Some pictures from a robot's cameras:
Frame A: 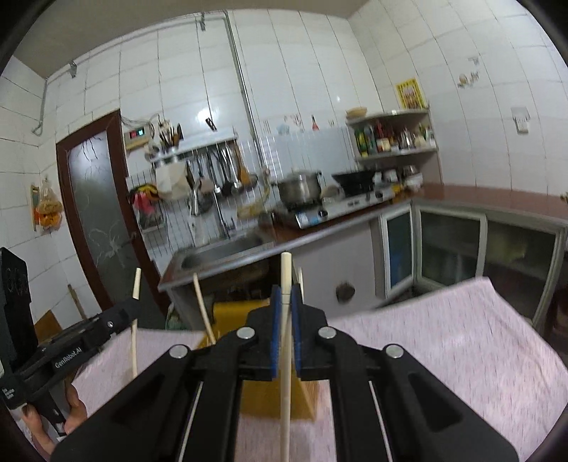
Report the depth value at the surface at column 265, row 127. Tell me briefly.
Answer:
143 centimeters, roughly.
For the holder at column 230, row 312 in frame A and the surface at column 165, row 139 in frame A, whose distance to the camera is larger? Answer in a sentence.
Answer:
The surface at column 165, row 139 in frame A is the farther one.
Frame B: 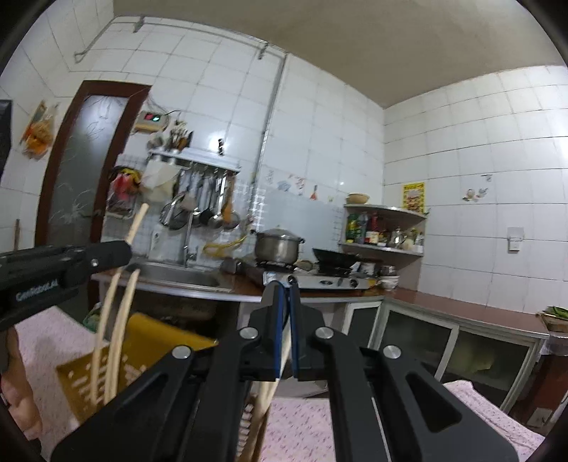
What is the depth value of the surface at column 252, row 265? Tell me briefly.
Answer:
110 centimeters or so.
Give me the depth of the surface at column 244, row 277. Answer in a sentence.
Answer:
I'd estimate 120 centimeters.
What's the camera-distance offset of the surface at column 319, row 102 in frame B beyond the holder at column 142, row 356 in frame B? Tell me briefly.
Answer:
156 centimeters farther.
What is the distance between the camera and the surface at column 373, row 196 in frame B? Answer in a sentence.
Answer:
I'd say 201 centimeters.
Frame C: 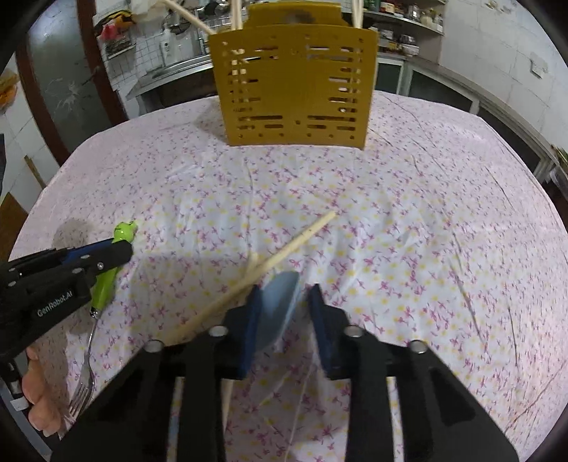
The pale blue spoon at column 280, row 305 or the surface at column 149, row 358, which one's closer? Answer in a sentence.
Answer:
The surface at column 149, row 358 is nearer the lens.
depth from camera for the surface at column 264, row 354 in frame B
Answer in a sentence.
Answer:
It's roughly 7 centimeters from the lens.
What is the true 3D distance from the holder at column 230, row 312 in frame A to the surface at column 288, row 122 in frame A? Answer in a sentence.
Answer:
My estimate is 153 centimeters.
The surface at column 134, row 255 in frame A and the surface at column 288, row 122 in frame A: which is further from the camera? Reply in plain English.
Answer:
The surface at column 288, row 122 in frame A, I'd say.
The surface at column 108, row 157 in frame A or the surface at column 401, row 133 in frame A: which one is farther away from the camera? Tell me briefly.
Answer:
the surface at column 401, row 133 in frame A
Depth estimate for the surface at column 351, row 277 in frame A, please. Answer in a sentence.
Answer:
I'd say 126 centimeters.
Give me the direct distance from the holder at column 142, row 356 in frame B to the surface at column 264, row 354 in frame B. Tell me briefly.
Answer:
Straight line: 13 centimeters.
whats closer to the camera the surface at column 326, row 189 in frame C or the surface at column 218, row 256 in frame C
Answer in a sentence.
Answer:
The surface at column 218, row 256 in frame C is nearer.
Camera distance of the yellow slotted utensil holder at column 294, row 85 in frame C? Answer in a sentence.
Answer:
It's about 17 centimeters away.
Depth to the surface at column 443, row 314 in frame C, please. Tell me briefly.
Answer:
11 centimeters or so.
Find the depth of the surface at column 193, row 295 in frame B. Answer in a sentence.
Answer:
That's 74 centimeters.
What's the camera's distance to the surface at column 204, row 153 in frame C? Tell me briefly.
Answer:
Roughly 22 centimeters.
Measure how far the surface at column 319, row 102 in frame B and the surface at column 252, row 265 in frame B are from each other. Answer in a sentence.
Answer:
The distance is about 154 centimeters.
